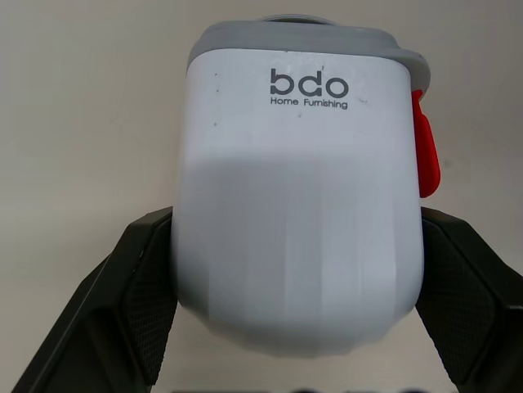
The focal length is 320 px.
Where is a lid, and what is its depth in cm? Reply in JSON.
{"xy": [297, 33], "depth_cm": 8.2}
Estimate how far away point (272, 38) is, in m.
0.082
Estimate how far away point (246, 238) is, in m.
0.068
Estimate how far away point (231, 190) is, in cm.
7.1
